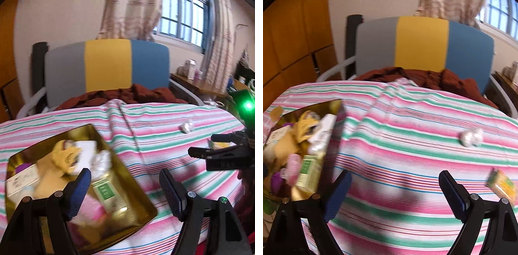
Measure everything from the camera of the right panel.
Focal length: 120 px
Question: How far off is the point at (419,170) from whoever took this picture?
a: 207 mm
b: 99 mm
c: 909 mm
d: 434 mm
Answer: a

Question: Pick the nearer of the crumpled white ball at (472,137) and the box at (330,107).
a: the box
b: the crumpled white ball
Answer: b

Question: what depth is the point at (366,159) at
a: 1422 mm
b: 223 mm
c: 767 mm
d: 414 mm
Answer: b

